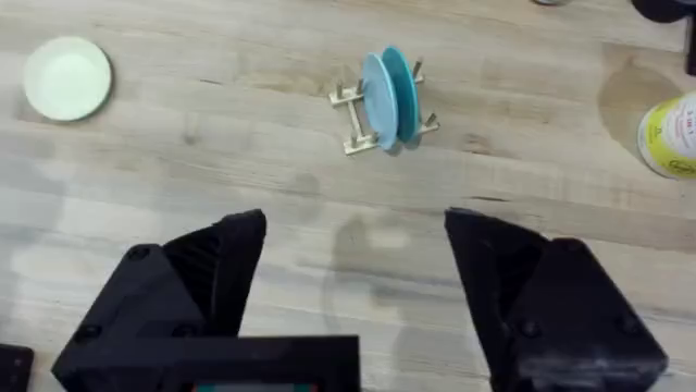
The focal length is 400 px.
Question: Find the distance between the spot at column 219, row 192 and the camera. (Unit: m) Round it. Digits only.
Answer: 0.53

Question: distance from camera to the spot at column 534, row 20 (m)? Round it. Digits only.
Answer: 0.55

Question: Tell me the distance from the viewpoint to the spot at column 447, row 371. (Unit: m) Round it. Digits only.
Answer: 0.51

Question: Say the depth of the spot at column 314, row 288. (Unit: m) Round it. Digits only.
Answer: 0.52

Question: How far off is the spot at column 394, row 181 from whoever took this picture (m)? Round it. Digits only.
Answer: 0.53

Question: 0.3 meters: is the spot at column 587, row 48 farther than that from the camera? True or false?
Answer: True.

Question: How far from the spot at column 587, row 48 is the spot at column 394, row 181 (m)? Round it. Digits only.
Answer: 0.33

